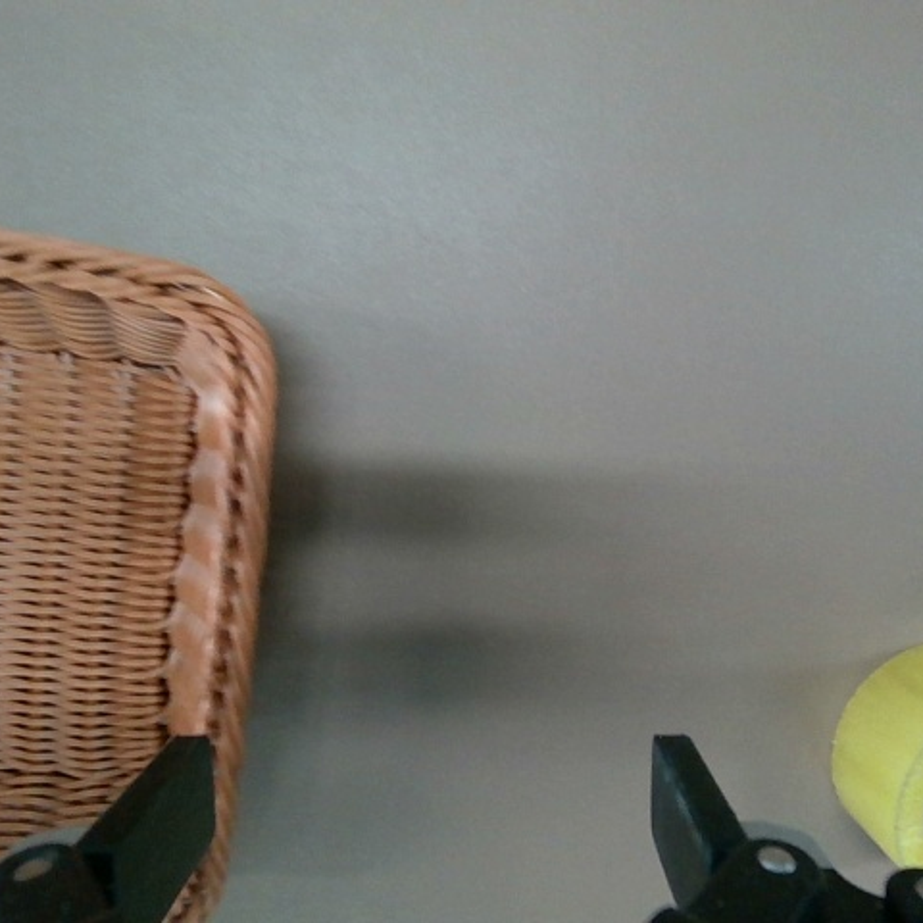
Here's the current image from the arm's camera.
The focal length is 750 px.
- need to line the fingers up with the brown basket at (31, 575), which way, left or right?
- Left.
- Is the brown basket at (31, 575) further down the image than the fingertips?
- No.
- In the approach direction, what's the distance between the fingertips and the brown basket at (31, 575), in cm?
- 12.6 cm.
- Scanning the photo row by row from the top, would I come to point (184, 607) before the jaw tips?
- Yes.
